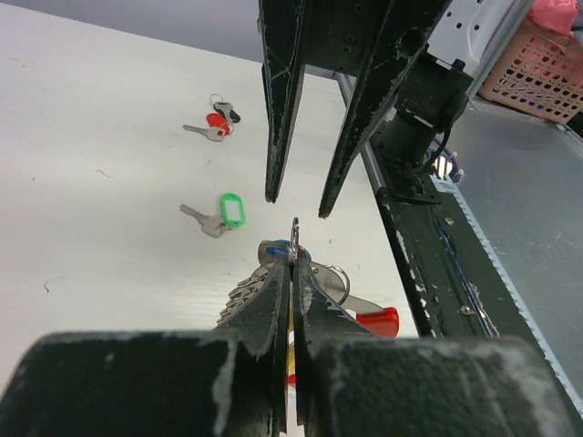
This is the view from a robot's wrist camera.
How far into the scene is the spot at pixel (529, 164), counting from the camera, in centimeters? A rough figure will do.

~63 cm

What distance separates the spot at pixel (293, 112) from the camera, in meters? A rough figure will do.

~0.15 m

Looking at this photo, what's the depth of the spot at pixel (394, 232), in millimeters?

~408 mm

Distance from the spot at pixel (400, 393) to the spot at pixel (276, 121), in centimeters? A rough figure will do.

~13 cm

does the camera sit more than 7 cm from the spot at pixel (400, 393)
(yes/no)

no

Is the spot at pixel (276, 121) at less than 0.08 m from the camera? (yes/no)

no

